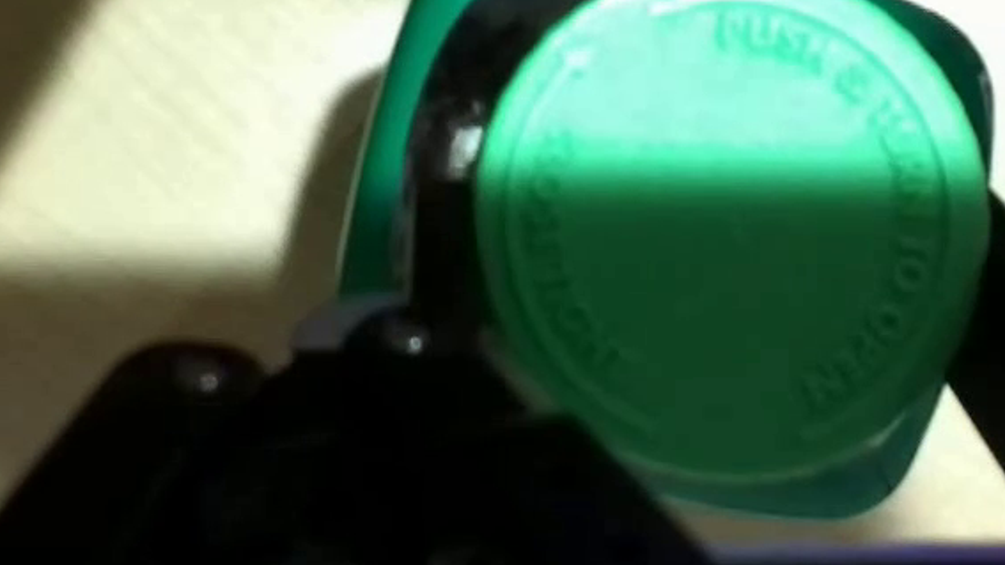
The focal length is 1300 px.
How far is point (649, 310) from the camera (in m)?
0.14
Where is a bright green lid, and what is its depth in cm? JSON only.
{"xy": [736, 208], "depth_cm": 13.8}
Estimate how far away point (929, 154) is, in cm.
13.9
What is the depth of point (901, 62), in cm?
13.9
